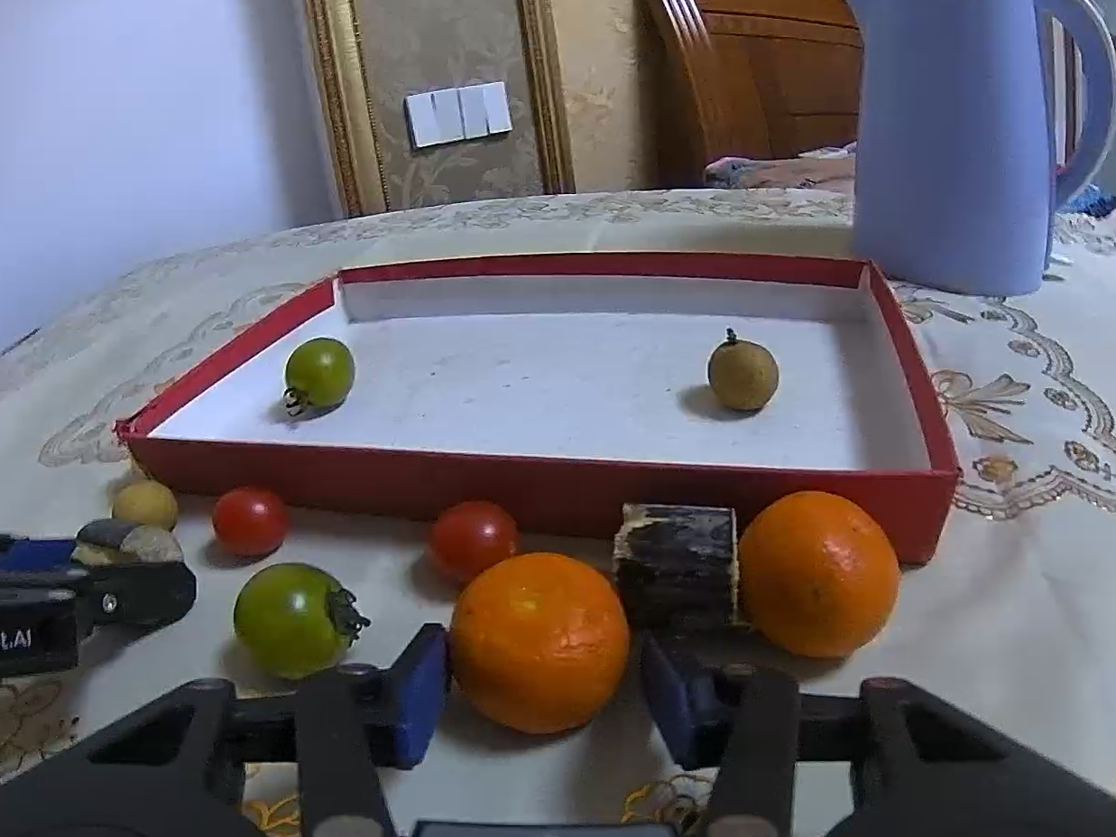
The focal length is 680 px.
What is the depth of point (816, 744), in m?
0.089
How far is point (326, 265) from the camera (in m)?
0.578
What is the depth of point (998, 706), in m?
0.134
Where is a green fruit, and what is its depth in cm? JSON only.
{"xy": [321, 367], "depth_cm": 30.1}
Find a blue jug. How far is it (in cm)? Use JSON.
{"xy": [958, 187], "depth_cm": 33.9}
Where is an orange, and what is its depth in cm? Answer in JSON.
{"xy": [537, 627], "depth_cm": 13.0}
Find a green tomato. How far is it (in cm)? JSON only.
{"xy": [296, 619], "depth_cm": 16.6}
